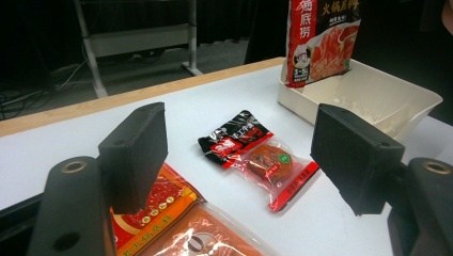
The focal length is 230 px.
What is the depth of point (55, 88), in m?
1.491
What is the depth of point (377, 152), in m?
0.071
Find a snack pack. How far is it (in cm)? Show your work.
Pixel: (240, 146)
Edge pixels: (221, 127), (297, 190)
Size in the image = √((297 − 221)² + (190 − 127)²) = 99 px
True size ≈ 15.1 cm
Depth = focal length × true size / size in the image = 230 × 15.1 / 99 = 35.1 cm
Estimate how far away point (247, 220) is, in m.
0.270
